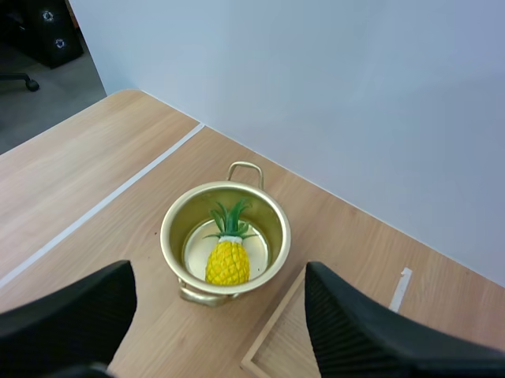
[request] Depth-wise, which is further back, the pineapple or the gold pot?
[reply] the gold pot
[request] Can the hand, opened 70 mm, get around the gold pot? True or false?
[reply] false
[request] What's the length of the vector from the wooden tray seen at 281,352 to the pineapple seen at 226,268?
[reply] roughly 120 mm
